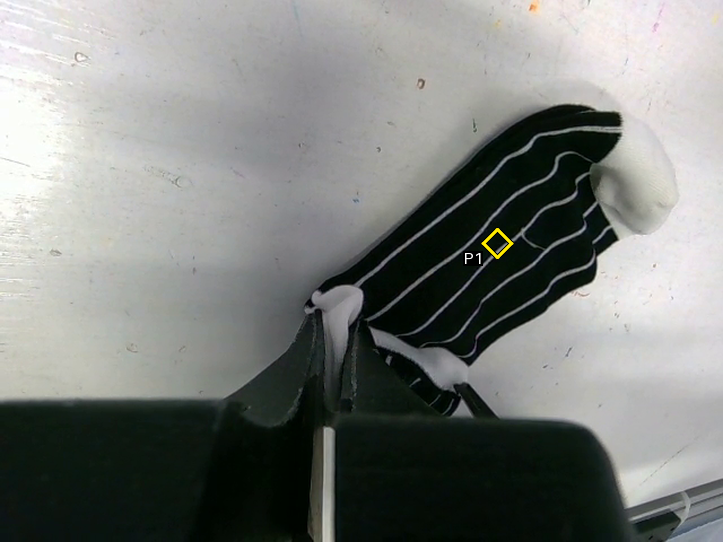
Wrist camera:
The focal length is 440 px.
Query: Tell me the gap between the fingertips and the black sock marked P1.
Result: 67 millimetres
